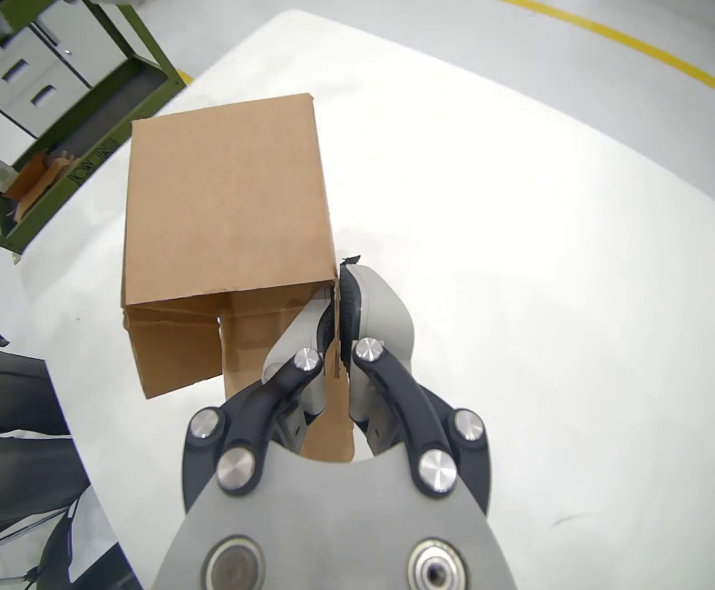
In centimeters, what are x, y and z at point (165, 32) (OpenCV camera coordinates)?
(-130.7, -178.4, 150.7)

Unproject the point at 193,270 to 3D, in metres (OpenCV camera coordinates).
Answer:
(-0.062, -0.009, 0.096)

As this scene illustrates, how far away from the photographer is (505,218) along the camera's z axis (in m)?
0.24

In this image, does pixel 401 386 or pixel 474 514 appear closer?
pixel 474 514

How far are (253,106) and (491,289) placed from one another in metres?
0.21

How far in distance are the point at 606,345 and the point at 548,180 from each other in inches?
6.18

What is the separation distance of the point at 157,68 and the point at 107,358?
2.942 ft

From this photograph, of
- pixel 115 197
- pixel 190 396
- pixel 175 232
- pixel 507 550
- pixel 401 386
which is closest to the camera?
pixel 401 386

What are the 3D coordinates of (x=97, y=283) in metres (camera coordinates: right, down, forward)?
(-0.320, -0.014, 0.298)

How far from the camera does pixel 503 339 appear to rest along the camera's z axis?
217mm

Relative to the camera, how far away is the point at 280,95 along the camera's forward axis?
1.066 feet

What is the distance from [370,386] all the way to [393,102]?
33.5cm

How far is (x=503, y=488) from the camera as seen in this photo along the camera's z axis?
190mm

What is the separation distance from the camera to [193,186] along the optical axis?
102 mm

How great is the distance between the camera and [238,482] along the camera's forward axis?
0.174 feet

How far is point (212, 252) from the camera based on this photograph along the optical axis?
9.7 cm

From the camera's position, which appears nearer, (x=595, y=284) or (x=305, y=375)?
(x=305, y=375)

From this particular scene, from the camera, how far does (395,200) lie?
26.4 cm

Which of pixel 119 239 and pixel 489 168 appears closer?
pixel 489 168

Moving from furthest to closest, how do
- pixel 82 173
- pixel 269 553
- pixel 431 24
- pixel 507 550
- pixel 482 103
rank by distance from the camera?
pixel 431 24, pixel 82 173, pixel 482 103, pixel 507 550, pixel 269 553

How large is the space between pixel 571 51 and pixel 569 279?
5.140ft

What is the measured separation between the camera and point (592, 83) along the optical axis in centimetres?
98.1

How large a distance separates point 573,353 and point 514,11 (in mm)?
1862
